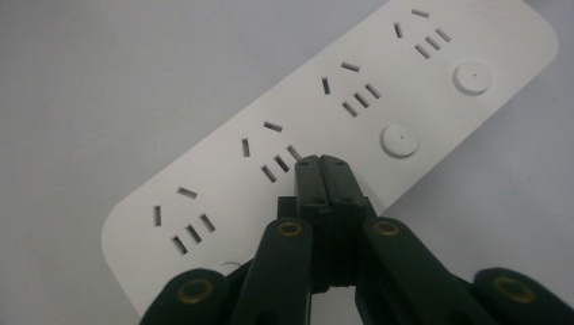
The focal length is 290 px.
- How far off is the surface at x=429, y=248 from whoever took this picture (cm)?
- Looks like 13.5 centimeters.
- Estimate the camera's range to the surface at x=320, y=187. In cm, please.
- Maybe 8.1 centimeters.
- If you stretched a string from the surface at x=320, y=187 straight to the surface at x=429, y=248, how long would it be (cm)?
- Just about 8.6 centimeters.
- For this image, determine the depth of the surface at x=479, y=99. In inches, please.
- Close to 4.7 inches.
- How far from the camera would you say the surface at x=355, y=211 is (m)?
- Depth: 0.074 meters.
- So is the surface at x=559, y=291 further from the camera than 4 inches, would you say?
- yes
